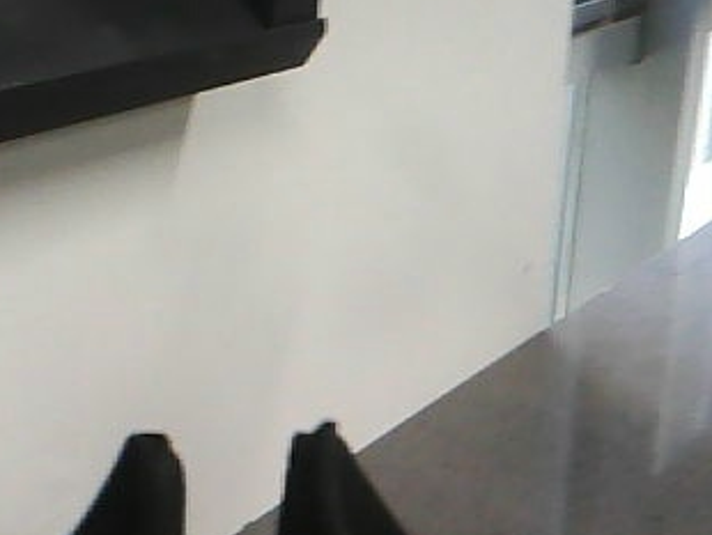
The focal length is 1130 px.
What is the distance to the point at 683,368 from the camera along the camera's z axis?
2.978ft

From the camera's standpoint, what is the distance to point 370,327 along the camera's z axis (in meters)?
0.746

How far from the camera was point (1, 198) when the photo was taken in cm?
47.2

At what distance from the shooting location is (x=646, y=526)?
72.8 cm

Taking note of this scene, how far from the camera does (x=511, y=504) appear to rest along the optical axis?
73.6 centimetres

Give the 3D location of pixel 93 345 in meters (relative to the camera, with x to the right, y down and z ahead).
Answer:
(-0.127, 0.038, 0.543)

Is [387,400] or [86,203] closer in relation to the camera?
[86,203]

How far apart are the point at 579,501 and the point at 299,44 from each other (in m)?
0.385

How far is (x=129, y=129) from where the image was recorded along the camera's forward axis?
0.523 metres

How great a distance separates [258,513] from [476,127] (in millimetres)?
293

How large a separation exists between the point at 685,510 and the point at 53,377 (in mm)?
419

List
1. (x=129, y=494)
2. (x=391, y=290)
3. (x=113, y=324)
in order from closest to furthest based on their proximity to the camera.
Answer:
(x=129, y=494), (x=113, y=324), (x=391, y=290)

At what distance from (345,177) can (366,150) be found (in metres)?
0.023

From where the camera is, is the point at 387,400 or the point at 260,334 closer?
the point at 260,334

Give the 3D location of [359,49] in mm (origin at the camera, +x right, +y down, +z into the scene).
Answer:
(2, -125, 644)

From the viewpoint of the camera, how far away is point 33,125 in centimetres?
39.4

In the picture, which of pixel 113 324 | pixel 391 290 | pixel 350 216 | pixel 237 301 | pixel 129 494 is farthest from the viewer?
pixel 391 290

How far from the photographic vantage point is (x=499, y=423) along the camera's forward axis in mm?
819

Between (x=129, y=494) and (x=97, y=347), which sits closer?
(x=129, y=494)

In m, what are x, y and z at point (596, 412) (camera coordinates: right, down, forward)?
(0.170, 0.102, 0.844)

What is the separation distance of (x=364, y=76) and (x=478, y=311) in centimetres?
26.5

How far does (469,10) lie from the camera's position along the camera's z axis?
0.726m

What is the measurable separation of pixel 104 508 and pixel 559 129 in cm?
81.6
